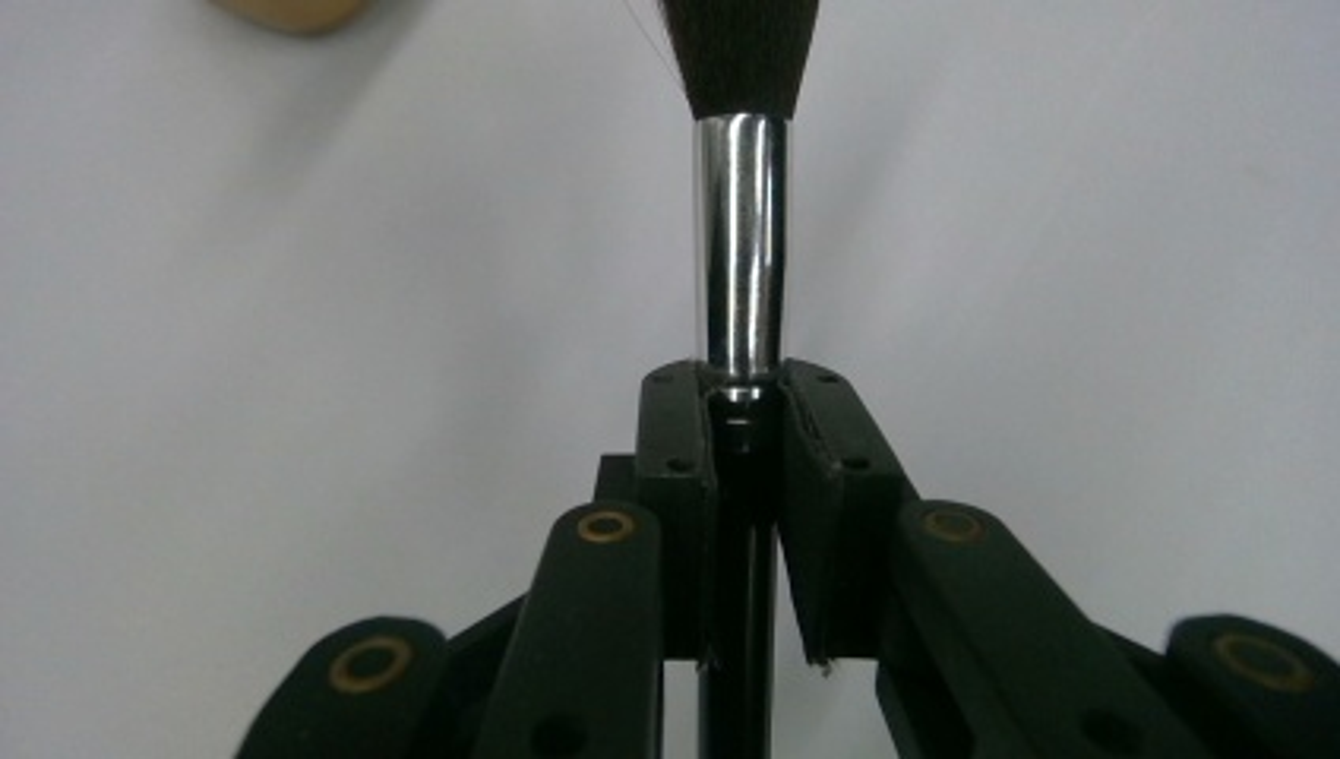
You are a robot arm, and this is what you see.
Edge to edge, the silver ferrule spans 10mm.
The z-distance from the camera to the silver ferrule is 78mm.
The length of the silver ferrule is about 33mm.
